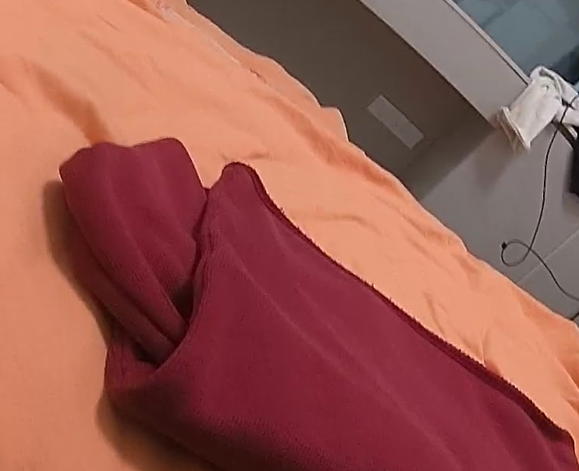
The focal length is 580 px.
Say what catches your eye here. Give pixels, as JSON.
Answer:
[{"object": "dark red knit garment", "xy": [319, 377]}]

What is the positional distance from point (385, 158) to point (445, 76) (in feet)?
2.296

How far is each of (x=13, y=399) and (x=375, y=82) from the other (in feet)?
7.903

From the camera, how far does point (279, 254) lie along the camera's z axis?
1.042ft

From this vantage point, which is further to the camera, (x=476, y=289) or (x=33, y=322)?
(x=476, y=289)

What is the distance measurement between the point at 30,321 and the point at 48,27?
12.24 inches

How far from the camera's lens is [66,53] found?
381mm

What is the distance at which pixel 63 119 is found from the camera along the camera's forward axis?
28.3 cm

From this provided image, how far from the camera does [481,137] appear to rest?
6.436ft

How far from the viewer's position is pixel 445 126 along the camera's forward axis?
7.956 feet

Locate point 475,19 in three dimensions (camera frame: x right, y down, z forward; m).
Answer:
(0.839, -1.079, 2.577)

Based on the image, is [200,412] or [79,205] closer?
[200,412]

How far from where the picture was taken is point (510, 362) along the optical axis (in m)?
0.586

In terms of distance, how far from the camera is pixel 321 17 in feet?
7.648

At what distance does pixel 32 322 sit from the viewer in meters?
0.159

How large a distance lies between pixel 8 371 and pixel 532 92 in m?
1.927

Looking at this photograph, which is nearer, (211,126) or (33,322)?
(33,322)

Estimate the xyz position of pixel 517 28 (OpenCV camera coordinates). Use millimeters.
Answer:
(1054, -1064, 2580)
